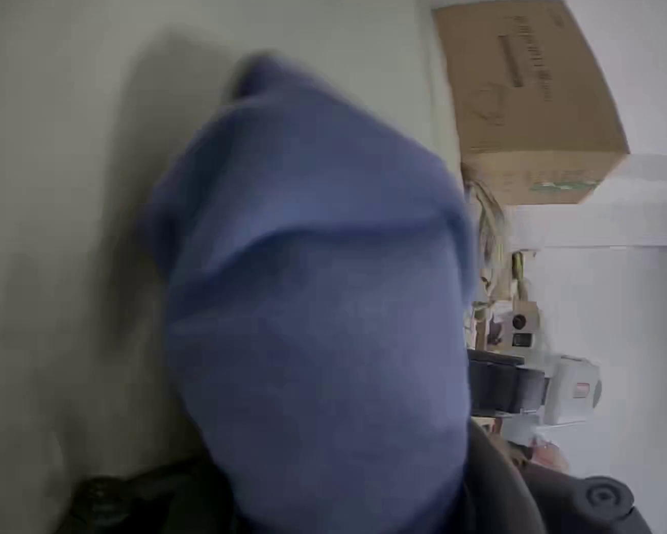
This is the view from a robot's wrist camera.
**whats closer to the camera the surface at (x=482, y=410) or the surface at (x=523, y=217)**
That would be the surface at (x=482, y=410).

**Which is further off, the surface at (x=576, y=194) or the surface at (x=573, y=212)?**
the surface at (x=573, y=212)

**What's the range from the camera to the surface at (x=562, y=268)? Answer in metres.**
I'd estimate 2.40 metres.

